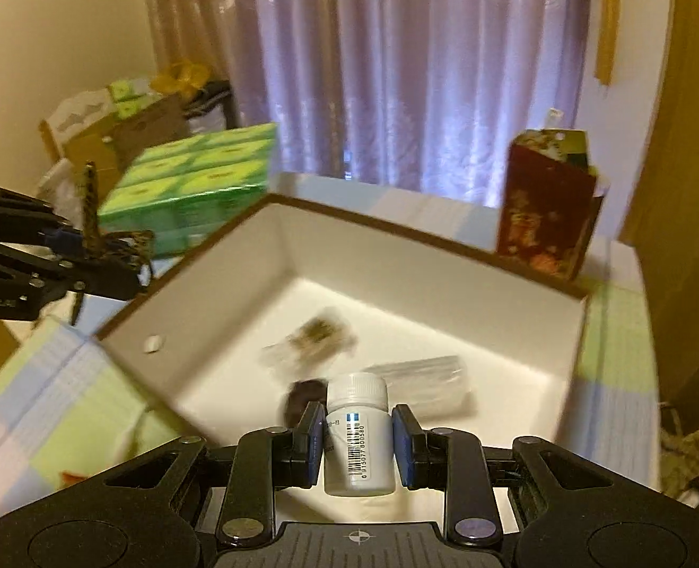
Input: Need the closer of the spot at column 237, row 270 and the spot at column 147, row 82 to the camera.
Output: the spot at column 237, row 270
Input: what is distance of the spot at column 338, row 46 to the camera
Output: around 1.25m
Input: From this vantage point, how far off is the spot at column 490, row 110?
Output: around 1.24m
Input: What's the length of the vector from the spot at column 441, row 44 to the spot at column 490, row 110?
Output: around 0.29m
